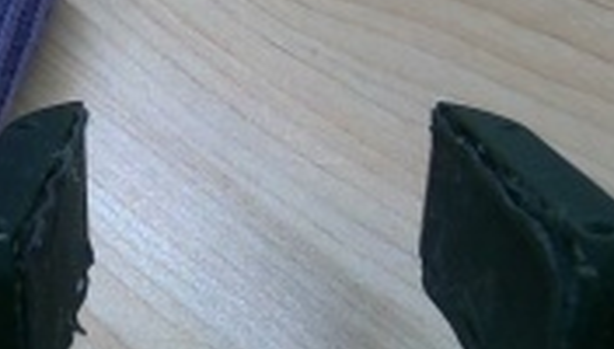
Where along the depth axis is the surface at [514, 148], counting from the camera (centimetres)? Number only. 9.2
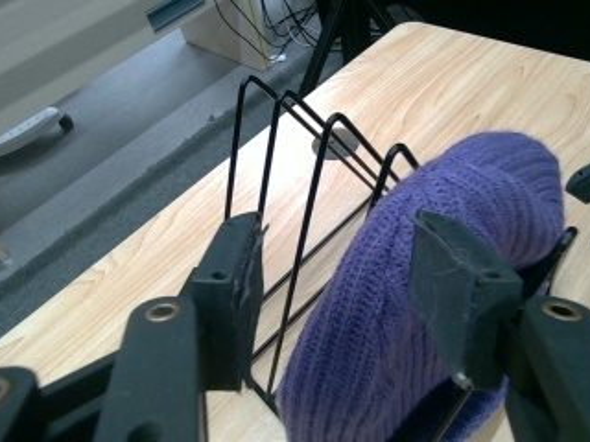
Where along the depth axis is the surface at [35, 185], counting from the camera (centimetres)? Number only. 142.7
